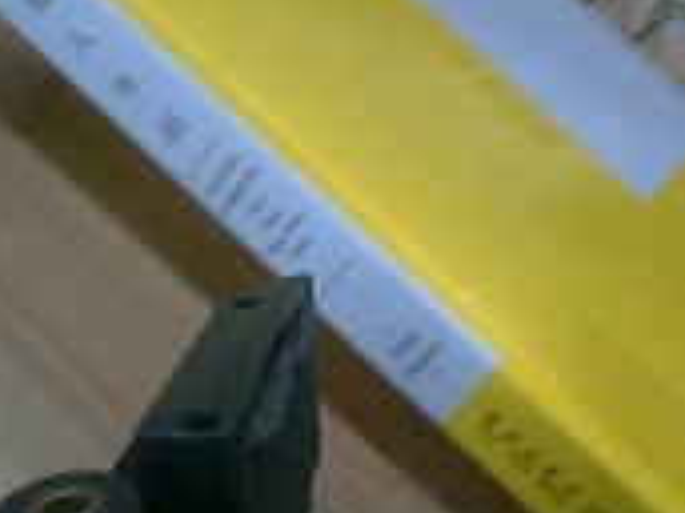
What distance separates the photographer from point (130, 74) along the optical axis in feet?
0.524

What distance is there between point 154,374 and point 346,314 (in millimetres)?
71

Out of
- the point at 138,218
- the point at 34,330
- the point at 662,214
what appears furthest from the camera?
the point at 138,218

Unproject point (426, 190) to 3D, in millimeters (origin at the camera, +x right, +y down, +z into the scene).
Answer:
(17, -13, 175)

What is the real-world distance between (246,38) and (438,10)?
4.1 centimetres

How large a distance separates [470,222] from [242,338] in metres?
0.095

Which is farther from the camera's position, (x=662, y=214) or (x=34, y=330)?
(x=34, y=330)

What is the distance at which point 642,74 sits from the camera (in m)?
0.159

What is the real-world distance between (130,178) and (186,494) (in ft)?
0.582

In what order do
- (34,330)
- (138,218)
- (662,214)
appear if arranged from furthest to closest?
(138,218), (34,330), (662,214)

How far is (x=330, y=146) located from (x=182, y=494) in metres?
0.120

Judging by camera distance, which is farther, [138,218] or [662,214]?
[138,218]

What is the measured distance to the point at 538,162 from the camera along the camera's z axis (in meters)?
0.168

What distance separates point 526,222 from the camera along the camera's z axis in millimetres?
169

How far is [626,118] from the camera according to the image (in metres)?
0.161

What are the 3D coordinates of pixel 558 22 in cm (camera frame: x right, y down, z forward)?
(4.2, -4.5, 16.4)

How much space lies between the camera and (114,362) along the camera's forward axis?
7.87 inches

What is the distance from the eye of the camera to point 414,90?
17.6 centimetres

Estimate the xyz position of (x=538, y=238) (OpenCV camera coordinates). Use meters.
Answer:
(0.039, -0.004, 0.168)

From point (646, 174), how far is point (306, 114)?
0.229 feet

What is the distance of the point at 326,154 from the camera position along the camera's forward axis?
0.598 ft

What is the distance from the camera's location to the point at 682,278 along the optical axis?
0.158m
